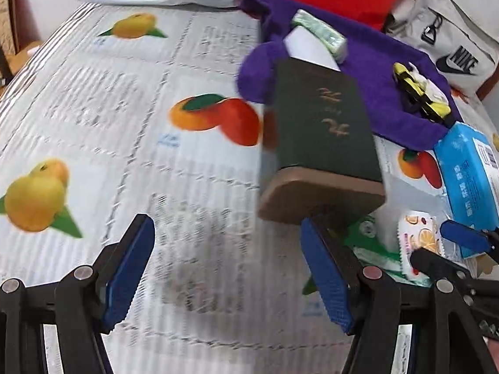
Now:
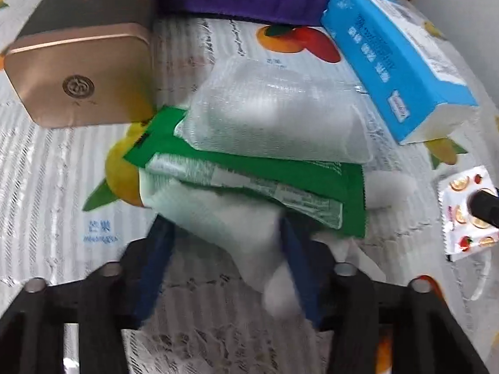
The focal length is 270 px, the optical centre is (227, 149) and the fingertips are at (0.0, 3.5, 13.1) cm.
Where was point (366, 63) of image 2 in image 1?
[459, 196]
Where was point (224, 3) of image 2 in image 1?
[382, 126]
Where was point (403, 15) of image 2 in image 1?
[490, 160]
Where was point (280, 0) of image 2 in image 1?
[417, 133]
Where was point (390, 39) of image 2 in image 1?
[481, 187]
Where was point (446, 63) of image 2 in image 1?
out of view
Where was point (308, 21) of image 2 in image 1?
[427, 147]
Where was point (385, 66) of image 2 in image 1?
[471, 205]
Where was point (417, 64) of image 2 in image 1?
[492, 210]
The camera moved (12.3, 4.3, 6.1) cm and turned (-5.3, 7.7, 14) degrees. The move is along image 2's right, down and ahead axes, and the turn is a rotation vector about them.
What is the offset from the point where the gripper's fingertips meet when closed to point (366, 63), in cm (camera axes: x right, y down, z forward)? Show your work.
Match in image 1: (459, 196)
Lens distortion: too large to triangulate
Depth by eye ≈ 19.9 cm
Right of the camera ≈ 11.8 cm
Down from the camera ≈ -7.4 cm
Offset = (right, down, depth) − fingertips = (11.8, -7.4, 19.9) − (0.0, 3.5, 13.1) = (11.8, -10.9, 6.8) cm
Is that point where the fingertips would close? no
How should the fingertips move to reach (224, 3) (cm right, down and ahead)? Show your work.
Match in image 1: (382, 126)
Lens distortion: too large to triangulate
Depth by eye ≈ 20.9 cm
Right of the camera ≈ -0.3 cm
Down from the camera ≈ -12.7 cm
Offset = (right, down, depth) − fingertips = (-0.3, -12.7, 20.9) − (0.0, 3.5, 13.1) = (-0.3, -16.2, 7.8) cm
Is that point where the fingertips would close? no
